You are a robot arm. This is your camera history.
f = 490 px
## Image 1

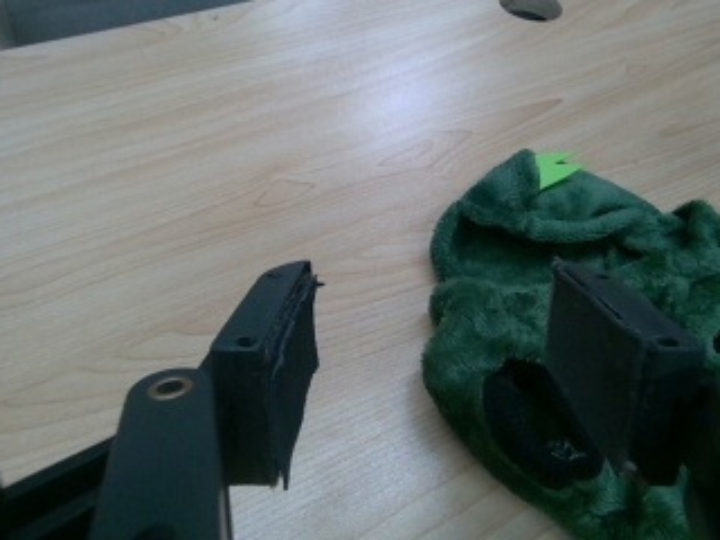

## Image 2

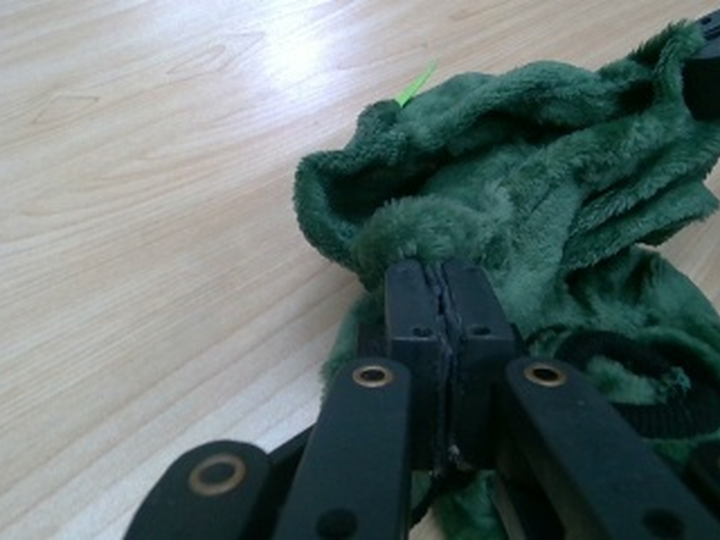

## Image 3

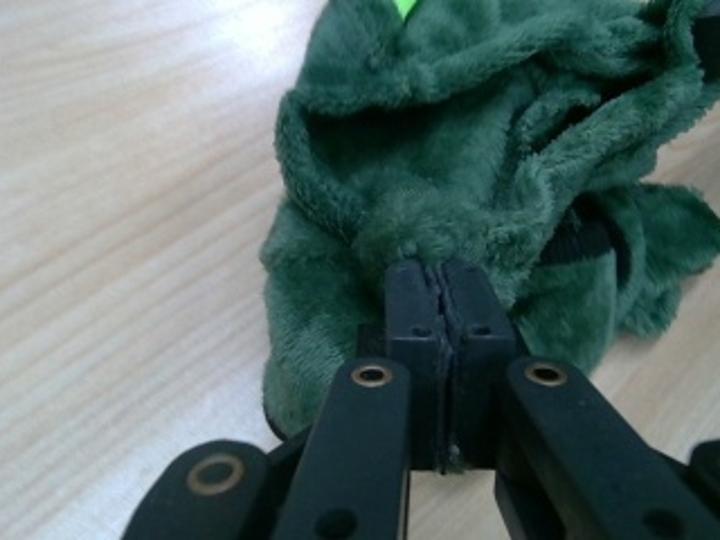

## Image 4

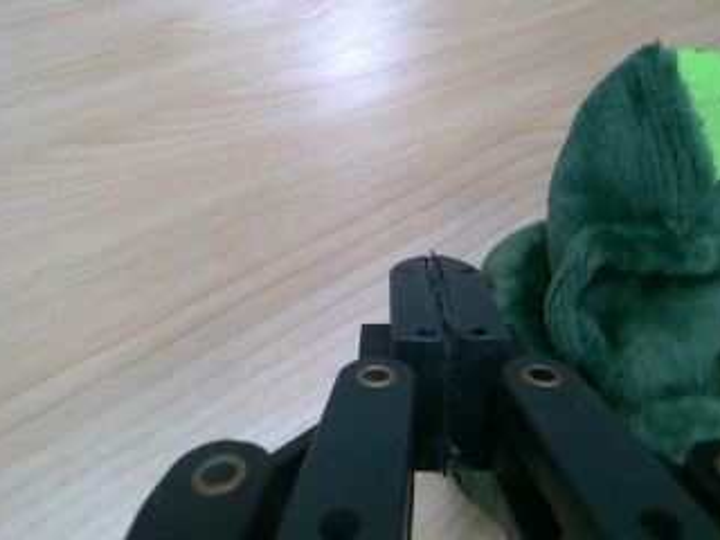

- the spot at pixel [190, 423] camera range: 0.166 m.
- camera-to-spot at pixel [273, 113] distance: 0.244 m.
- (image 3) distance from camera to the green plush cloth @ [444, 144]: 0.121 m.
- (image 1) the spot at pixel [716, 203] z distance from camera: 0.255 m.
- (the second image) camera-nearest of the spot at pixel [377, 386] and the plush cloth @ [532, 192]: The spot at pixel [377, 386].
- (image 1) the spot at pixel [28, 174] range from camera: 0.244 m.
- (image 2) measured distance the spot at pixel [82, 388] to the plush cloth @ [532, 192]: 0.164 m.
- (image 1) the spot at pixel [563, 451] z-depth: 0.135 m.
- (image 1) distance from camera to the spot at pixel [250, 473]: 0.074 m.
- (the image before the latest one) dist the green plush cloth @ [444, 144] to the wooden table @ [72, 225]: 0.143 m.
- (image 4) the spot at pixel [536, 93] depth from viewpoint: 0.268 m.
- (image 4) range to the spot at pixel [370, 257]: 0.204 m.
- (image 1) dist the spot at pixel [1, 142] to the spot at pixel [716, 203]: 0.380 m.
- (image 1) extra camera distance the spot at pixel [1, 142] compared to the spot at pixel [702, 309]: 0.078 m.
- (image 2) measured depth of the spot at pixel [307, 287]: 0.202 m.
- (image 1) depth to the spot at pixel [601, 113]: 0.295 m.
